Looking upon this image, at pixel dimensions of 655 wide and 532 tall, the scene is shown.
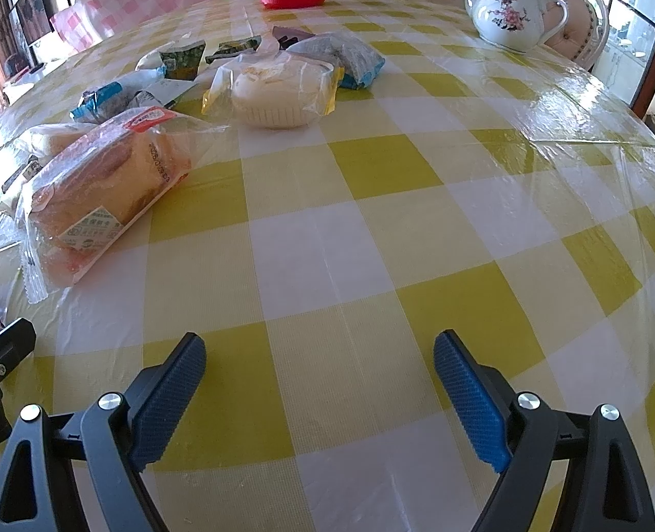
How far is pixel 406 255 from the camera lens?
0.477 feet

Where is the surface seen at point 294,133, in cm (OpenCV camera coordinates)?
(-2.2, -8.9, 20.0)

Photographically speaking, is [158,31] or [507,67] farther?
[158,31]

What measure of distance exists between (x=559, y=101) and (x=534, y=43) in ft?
0.583

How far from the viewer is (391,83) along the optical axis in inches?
9.87

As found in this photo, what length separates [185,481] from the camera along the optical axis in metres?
0.088

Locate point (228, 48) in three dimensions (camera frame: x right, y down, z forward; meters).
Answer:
(-0.104, -0.227, 0.262)

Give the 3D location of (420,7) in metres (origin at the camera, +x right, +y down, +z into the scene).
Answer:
(0.220, -0.588, 0.520)

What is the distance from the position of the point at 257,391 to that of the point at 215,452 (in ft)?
0.096

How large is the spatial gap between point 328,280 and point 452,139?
0.477 ft

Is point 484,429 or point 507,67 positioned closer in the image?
point 484,429

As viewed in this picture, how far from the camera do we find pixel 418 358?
11.8cm

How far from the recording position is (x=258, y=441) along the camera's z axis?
0.100 metres

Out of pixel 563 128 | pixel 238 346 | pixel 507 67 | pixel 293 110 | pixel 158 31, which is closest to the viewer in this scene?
pixel 238 346

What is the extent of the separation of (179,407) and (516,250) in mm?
169

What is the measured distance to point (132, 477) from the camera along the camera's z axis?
0.147 feet

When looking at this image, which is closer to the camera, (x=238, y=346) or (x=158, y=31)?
(x=238, y=346)

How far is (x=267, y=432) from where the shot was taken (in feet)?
0.334

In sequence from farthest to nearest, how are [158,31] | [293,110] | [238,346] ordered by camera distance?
[158,31] > [293,110] > [238,346]

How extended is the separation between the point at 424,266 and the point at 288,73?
0.490 feet

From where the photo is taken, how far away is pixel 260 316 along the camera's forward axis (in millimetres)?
128

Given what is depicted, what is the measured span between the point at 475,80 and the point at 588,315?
271 mm

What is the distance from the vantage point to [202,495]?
0.281ft
